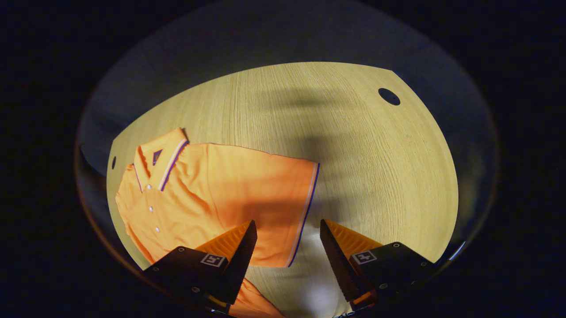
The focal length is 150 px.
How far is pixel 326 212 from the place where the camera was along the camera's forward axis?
152 millimetres

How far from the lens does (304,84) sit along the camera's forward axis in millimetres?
221

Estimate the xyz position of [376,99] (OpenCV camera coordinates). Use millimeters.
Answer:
(178, -136, 203)

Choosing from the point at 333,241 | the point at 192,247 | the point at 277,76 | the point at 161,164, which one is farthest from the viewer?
the point at 277,76

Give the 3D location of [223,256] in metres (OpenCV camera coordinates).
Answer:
(-0.039, 0.069, 0.066)

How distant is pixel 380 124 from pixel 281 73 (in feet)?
0.719

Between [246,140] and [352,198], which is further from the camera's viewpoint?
[246,140]

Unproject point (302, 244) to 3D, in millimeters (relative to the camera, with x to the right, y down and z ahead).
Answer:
(22, 110, 142)

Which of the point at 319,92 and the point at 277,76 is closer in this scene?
the point at 319,92

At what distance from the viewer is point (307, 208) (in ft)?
0.511

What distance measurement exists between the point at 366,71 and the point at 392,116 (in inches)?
6.53

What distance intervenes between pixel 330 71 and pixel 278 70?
113 millimetres

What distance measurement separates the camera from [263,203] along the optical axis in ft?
0.528

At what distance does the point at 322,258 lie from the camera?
0.132m

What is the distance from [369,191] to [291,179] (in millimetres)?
103

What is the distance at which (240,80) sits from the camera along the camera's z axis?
0.783 ft

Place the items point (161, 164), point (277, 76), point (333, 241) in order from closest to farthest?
point (333, 241)
point (161, 164)
point (277, 76)

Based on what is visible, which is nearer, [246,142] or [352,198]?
[352,198]

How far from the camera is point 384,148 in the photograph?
172 millimetres

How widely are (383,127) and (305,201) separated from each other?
0.587 ft

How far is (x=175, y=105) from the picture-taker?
23.7 centimetres

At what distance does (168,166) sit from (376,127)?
33.8 centimetres

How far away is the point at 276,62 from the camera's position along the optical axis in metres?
0.244
